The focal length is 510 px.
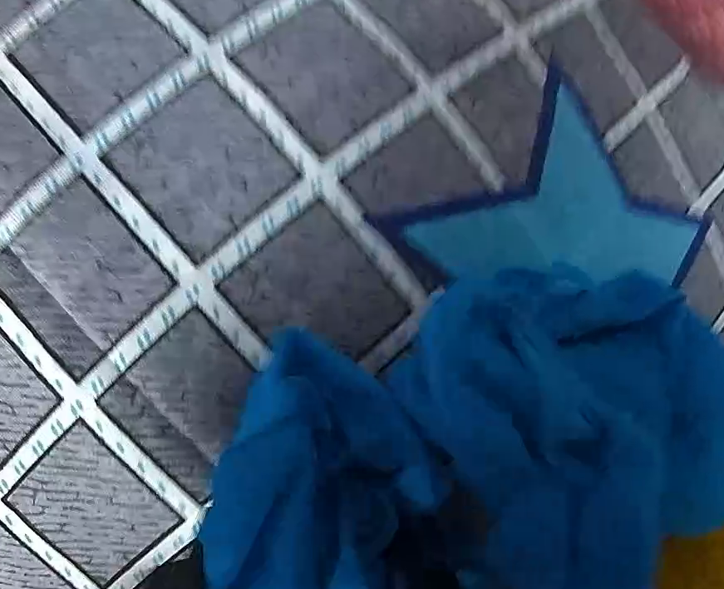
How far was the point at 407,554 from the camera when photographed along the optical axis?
0.092 m

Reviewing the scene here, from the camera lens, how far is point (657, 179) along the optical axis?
145mm

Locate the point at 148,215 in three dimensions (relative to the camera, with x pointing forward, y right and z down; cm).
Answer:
(10.1, -4.4, -1.8)

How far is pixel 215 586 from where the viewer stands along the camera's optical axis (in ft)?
0.258

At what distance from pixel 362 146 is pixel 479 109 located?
0.034 meters

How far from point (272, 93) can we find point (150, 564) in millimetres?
114

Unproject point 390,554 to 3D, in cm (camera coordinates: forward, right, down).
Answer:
(9.2, 0.7, 5.1)

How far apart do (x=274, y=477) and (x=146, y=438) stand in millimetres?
34

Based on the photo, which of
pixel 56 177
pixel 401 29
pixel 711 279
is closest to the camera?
pixel 56 177

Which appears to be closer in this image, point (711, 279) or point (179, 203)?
point (179, 203)

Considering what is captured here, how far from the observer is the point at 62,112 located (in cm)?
9.4

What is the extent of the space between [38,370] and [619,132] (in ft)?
0.556

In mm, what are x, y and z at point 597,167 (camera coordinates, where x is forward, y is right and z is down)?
(136, 69, -39)

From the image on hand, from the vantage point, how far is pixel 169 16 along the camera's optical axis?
0.328ft

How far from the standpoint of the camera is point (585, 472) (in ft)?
0.309

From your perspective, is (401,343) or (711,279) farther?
(711,279)

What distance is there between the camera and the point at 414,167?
0.390 ft

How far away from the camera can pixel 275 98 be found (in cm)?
10.8

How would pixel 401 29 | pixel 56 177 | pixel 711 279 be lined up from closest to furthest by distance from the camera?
pixel 56 177 < pixel 401 29 < pixel 711 279

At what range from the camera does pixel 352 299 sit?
0.115 m

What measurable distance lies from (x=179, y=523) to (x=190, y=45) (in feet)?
0.363

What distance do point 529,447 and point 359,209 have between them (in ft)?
0.207

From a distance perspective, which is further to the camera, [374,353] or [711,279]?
[711,279]
